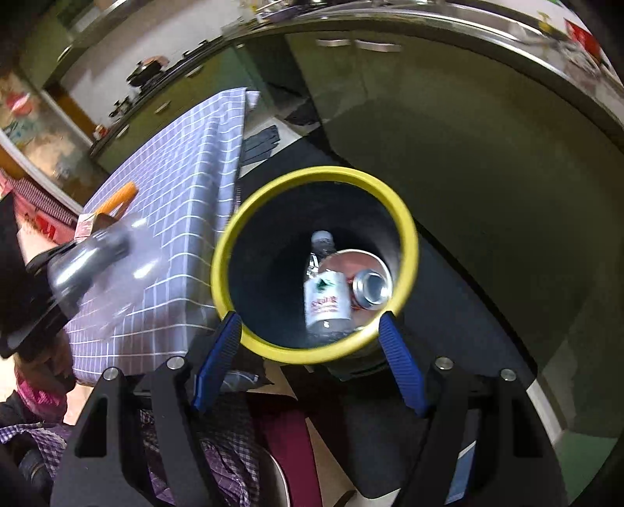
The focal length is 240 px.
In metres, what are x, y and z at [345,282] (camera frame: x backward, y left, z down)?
(-0.327, -0.051, 0.038)

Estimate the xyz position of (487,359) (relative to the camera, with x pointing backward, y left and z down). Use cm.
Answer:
(-60.2, -61.9, 36.1)

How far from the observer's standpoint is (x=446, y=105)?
349 mm

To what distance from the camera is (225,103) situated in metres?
0.410

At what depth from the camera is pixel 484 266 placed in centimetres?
57.5

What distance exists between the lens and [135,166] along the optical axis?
1.574 ft

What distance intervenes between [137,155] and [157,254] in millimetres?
428

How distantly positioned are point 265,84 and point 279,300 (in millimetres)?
1483

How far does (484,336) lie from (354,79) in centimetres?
93.2

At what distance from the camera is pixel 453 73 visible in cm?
27.2

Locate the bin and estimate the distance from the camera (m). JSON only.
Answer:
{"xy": [312, 176], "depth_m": 0.301}

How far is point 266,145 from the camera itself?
1523 mm

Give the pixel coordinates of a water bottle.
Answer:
[325, 300]

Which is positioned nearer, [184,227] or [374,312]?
[184,227]

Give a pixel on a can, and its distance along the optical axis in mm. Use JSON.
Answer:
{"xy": [373, 289], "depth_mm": 346}

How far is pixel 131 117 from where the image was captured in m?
1.103

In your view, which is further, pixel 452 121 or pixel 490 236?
pixel 490 236

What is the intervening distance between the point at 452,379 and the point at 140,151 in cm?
71.6

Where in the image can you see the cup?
[89,260]

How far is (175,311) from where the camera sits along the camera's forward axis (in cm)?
21.6

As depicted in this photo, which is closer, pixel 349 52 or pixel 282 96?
pixel 349 52
